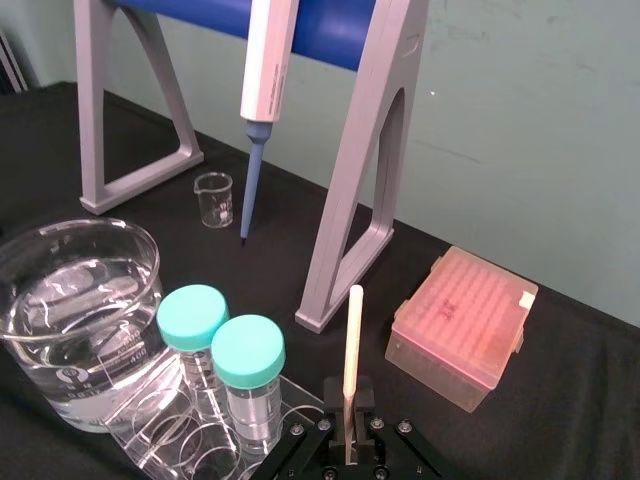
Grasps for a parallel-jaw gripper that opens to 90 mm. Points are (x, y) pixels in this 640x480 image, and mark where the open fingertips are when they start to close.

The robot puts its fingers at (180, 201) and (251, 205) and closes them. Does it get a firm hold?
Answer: Yes

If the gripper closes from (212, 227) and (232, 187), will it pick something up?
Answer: Yes

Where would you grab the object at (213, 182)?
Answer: [[186, 207], [243, 203]]

